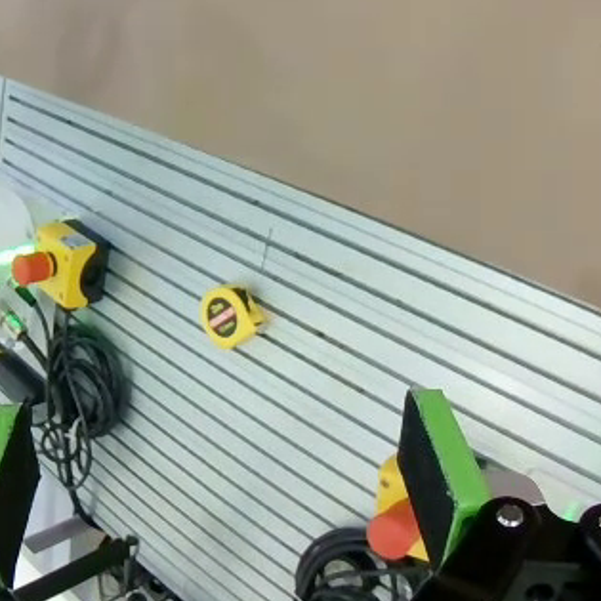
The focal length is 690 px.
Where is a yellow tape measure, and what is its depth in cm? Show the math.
Position in the image: (229, 311)
Edges: (210, 291), (249, 338)
Apparent size = √((249 - 210)² + (338 - 291)²) = 61 px
Physical size ≈ 5.9 cm
Distance from the camera = focal length × physical size / apparent size = 690 × 5.9 / 61 = 66.7 cm
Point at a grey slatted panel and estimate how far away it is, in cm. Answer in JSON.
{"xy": [455, 317], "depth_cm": 51.6}
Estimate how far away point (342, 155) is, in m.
0.41
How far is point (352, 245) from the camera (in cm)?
57.6
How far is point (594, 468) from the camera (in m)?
0.44
